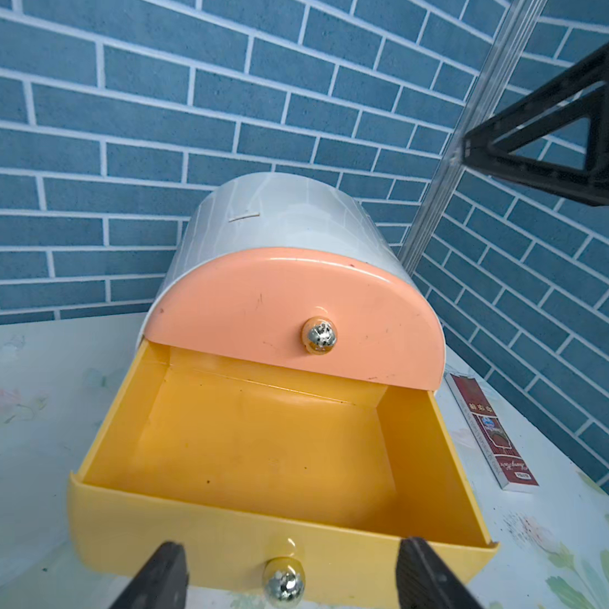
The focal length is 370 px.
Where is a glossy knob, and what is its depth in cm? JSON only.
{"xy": [283, 571], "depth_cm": 19.3}
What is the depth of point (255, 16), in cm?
40.8
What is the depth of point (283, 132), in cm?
50.8
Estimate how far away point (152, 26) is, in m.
0.368
